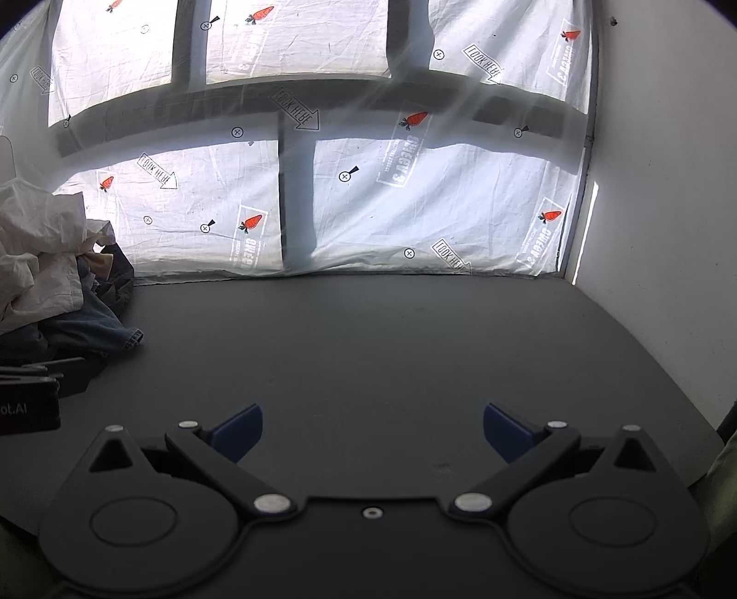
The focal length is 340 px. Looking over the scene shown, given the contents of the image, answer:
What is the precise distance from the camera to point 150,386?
1.688 feet

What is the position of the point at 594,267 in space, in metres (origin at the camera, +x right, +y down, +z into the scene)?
(0.656, -0.158, 0.861)

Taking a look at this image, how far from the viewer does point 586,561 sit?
35 millimetres

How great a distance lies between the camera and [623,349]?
0.667m

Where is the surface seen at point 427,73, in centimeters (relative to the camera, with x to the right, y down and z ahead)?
(12.7, -59.7, 66.6)

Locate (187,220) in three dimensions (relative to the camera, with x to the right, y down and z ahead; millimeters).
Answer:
(-521, -277, 817)

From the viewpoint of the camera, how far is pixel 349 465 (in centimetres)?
42.8

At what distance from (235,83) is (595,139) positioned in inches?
39.68

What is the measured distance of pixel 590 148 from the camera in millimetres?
779

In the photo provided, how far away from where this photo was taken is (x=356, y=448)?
45.5cm

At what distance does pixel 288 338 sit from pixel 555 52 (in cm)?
102.9

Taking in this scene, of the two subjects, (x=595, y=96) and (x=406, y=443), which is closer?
(x=406, y=443)

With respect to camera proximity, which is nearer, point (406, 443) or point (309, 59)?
point (406, 443)

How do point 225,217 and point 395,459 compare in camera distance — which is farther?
point 225,217

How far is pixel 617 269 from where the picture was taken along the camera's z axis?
759 mm

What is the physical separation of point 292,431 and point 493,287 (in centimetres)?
68.1

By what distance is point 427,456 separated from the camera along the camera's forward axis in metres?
0.446

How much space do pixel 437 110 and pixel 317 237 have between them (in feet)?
1.494

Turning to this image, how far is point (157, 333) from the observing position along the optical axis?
654 mm

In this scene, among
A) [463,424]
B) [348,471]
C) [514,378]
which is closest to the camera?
[348,471]

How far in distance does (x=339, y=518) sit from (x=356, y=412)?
0.473m

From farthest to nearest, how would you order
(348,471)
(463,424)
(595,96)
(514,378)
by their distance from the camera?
(595,96)
(514,378)
(463,424)
(348,471)

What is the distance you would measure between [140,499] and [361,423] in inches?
18.23
